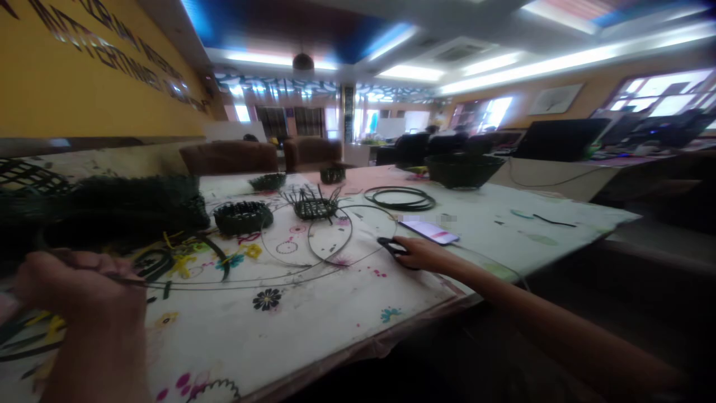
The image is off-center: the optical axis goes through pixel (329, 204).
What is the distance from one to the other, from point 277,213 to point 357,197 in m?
0.366

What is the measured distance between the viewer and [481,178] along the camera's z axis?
2.709 feet

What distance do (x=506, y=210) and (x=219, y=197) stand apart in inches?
49.73

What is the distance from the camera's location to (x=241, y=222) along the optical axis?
0.540 metres

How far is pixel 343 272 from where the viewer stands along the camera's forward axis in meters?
0.379

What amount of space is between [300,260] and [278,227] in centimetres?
19.2

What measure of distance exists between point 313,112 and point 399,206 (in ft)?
18.913

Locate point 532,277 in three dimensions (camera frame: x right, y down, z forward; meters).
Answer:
(0.437, 0.209, 0.376)

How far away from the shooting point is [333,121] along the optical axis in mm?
5308

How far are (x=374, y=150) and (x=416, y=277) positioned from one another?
375.0cm

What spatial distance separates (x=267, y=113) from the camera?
4766 millimetres

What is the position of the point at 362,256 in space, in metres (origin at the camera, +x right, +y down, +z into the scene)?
(0.076, 0.165, 0.419)

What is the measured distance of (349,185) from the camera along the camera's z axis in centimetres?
97.1

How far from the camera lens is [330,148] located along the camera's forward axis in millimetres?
1956

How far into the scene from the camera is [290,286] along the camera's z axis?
13.95 inches

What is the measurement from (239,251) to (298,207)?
28.4cm

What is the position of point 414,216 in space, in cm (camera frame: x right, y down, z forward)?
(29.8, 5.5, 62.3)

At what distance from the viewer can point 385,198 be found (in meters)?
0.780
